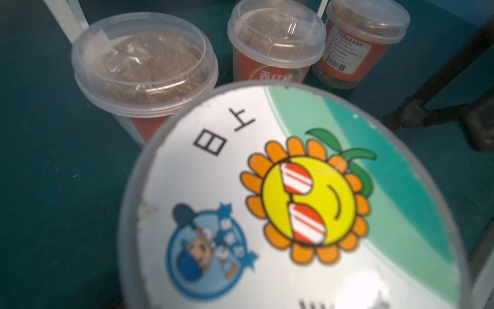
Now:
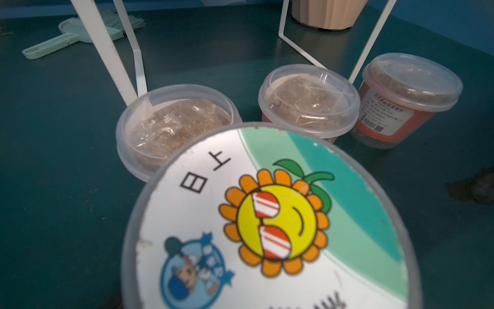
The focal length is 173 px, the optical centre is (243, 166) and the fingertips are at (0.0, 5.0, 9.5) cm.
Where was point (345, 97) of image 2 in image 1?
[312, 27]
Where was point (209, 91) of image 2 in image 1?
[177, 22]
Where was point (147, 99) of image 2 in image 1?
[102, 30]
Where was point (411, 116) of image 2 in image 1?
[369, 50]
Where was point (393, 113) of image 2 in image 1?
[354, 49]
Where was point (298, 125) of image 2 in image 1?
[271, 55]
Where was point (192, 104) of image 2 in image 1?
[156, 35]
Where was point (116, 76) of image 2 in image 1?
[55, 9]
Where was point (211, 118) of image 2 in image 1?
[181, 49]
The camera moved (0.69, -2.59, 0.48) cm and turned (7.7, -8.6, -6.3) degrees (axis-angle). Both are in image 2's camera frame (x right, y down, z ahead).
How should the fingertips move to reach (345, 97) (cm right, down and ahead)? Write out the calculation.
Match in image 1: (312, 27)
Lens distortion: small, but non-square pixels can throw off triangulation
Depth ~ 13.3 cm
Right of the camera ~ 7.8 cm
Down from the camera ~ -4.9 cm
From the fingertips = (right, down, depth) - fingertips = (7.8, -4.9, 13.3) - (0.0, 5.0, 9.5) = (7.8, -9.9, 3.8) cm
Is that point where the fingertips would close? no
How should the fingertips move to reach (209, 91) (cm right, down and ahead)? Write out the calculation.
Match in image 1: (177, 22)
Lens distortion: small
With the camera's turn undone = (177, 22) rotated by (-7.7, 8.6, 6.3) degrees = (223, 58)
Disparity in y = 58 - 91 = -33 px
Pixels from centre = 58 - 166 = -108 px
Depth = (focal length * move down - pixels from centre * move ahead) / disparity = (173 * (-2.59) - (-108) * 0.48) / (-33) = (-448.07 - (-51.84)) / (-33) = -396.23 / (-33) = 12.0 cm
Right of the camera ~ -2.4 cm
Down from the camera ~ -4.9 cm
From the fingertips = (right, down, depth) - fingertips = (-2.4, -4.9, 12.0) - (0.0, 5.0, 9.5) = (-2.4, -9.9, 2.5) cm
Is that point where the fingertips would close? no
